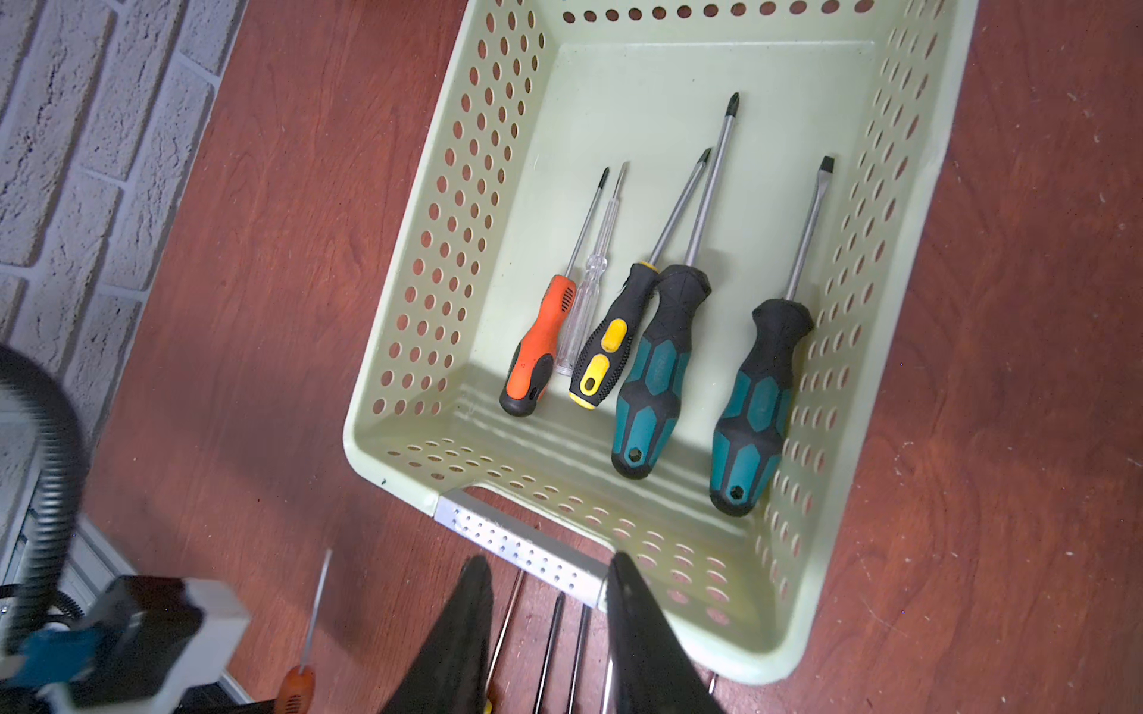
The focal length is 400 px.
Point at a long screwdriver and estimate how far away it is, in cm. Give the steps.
Location: (649, 405)
Endpoints: (659, 279), (710, 292)
Size in the image = sqrt((710 - 659)^2 + (292 - 279)^2) = 53 px
Real size ≈ 2.8 cm
Distance = focal length * real size / size in the image = 400 * 2.8 / 53 = 21.1 cm
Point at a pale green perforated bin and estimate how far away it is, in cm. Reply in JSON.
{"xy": [581, 87], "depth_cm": 27.2}
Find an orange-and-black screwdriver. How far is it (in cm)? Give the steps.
Location: (533, 360)
Endpoints: (512, 415), (607, 177)
Size in the image = sqrt((607 - 512)^2 + (415 - 177)^2) = 256 px
Real size ≈ 15.4 cm
Distance = focal length * real size / size in the image = 400 * 15.4 / 256 = 24.1 cm
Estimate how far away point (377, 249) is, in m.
0.326
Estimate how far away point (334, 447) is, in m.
0.316
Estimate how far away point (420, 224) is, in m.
0.213
